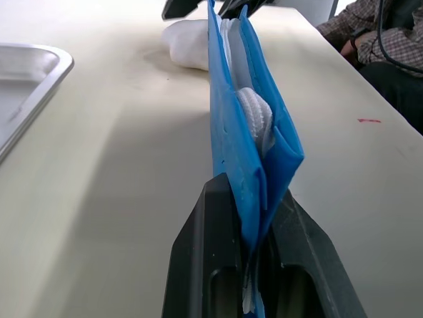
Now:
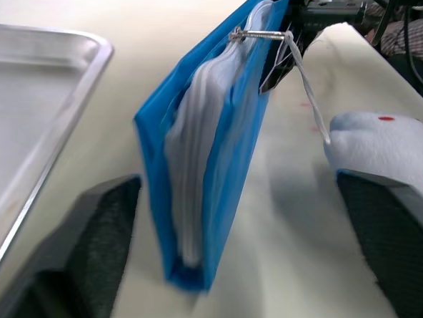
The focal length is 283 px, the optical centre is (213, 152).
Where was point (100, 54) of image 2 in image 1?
[59, 66]
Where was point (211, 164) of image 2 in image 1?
moved
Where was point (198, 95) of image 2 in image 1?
moved
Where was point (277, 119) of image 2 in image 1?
hidden
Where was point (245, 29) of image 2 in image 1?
moved
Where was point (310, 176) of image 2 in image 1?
hidden
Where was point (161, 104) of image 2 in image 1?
moved
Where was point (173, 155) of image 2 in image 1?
moved
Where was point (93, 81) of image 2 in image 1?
[47, 92]
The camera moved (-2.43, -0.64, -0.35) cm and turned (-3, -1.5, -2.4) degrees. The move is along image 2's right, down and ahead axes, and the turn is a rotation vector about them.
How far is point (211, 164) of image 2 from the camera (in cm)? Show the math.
Same point in image 1: it moved, so can't triangulate
Estimated depth ≈ 8.8 cm
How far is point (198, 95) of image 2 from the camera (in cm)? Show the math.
Same point in image 1: it moved, so can't triangulate
Estimated depth ≈ 8.4 cm
